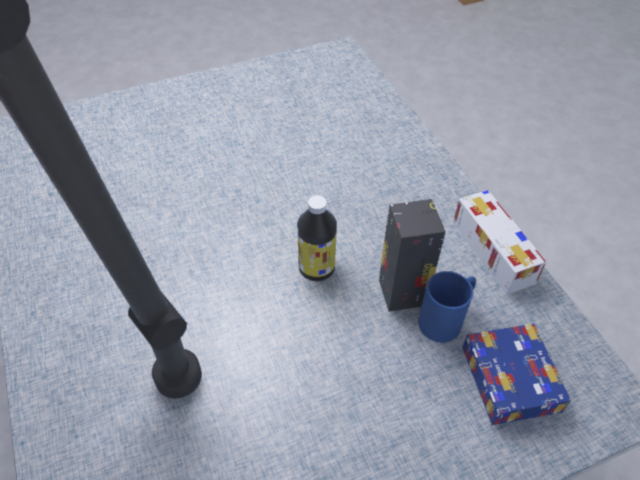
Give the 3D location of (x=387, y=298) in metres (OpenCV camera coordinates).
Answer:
(0.120, 0.104, 1.075)

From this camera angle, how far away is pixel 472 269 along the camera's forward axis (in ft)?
3.760

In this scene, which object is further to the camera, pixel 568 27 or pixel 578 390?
pixel 568 27

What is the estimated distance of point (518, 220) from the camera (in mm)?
2180

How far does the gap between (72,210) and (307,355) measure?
51.3 cm

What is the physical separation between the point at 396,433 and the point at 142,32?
2585 mm

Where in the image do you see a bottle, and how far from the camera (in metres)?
[316, 241], 1.036 metres

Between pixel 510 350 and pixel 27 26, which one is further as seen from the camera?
pixel 510 350

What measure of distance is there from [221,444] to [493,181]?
5.536 ft

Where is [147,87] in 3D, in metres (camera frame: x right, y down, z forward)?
(-0.427, -0.377, 1.498)

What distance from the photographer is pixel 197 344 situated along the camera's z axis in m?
1.037

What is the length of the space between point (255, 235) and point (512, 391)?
0.553m

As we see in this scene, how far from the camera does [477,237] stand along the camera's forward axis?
1.146 metres

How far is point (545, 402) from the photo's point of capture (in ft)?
3.040

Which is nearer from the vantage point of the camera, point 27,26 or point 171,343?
point 27,26

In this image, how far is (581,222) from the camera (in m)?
2.176

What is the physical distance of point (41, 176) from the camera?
129.5 cm

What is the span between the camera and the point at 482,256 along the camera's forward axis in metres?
1.149
